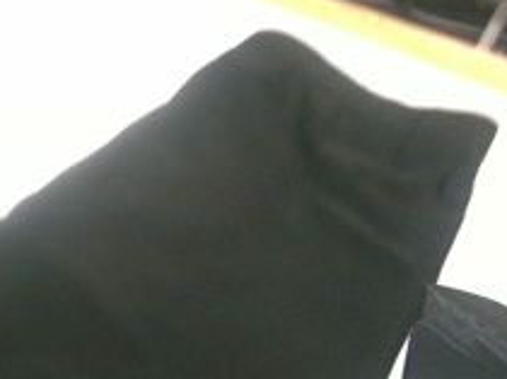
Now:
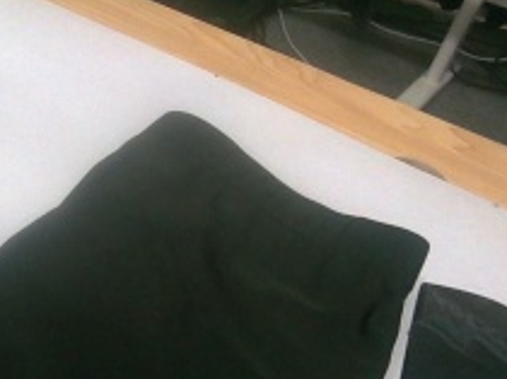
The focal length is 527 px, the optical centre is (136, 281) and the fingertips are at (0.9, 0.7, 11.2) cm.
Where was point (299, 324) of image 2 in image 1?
[383, 190]
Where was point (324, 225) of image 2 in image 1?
[401, 116]
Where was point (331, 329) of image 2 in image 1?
[413, 193]
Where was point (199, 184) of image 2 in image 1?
[287, 87]
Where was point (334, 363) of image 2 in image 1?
[415, 217]
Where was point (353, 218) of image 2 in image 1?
[427, 110]
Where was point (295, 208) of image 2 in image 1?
[375, 104]
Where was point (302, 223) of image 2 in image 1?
[381, 115]
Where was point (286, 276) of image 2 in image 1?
[369, 155]
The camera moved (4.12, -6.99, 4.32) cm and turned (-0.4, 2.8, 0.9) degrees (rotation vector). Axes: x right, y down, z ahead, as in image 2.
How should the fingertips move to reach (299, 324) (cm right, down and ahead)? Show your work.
Same point in image 1: (383, 190)
Lens distortion: small
Without the rotation = (383, 190) rotated by (0.4, -2.8, -0.9) degrees = (351, 185)
Disparity in y = 185 − 324 = -139 px
Pixels from centre = 185 − 281 = -96 px
Depth = (focal length × move down − pixels from centre × move ahead) / disparity = (527 × (-6.99) − (-96) × 4.32) / (-139) = (-3683.73 − (-414.72)) / (-139) = -3269.01 / (-139) = 23.5 cm
Right of the camera = (x − centre x) × depth / focal length = (299 − 136) × 23.5 / 527 = 7.3 cm
Down from the camera = (y − centre y) × depth / focal length = (324 − 281) × 23.5 / 527 = 1.9 cm
Offset = (right, down, depth) − fingertips = (7.3, 1.9, 23.5) − (0.9, 0.7, 11.2) = (6.4, 1.2, 12.3) cm
Would closing now pinch that exact spot? no
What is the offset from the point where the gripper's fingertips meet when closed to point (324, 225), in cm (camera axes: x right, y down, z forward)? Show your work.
Same point in image 1: (401, 116)
Lens distortion: small
Without the rotation = (401, 116) rotated by (0.4, -2.8, -0.9) degrees = (367, 112)
Disparity in y = 112 − 225 = -113 px
Pixels from centre = 112 − 281 = -169 px
Depth = (focal length × move down − pixels from centre × move ahead) / disparity = (527 × (-6.99) − (-169) × 4.32) / (-113) = (-3683.73 − (-730.08)) / (-113) = -2953.65 / (-113) = 26.1 cm
Right of the camera = (x − centre x) × depth / focal length = (324 − 136) × 26.1 / 527 = 9.3 cm
Down from the camera = (y − centre y) × depth / focal length = (225 − 281) × 26.1 / 527 = -2.8 cm
Offset = (right, down, depth) − fingertips = (9.3, -2.8, 26.1) − (0.9, 0.7, 11.2) = (8.4, -3.5, 14.9) cm
Would closing now pinch that exact spot? no
